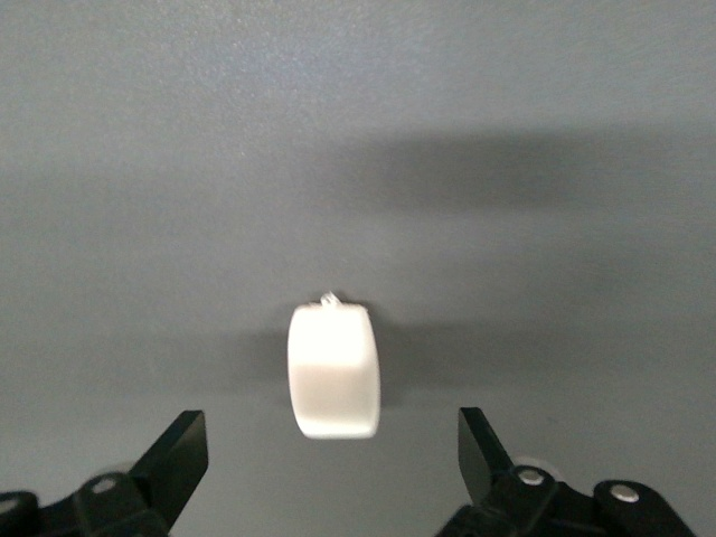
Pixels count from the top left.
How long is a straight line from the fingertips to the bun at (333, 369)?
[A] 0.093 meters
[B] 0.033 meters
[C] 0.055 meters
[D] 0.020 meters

[B]

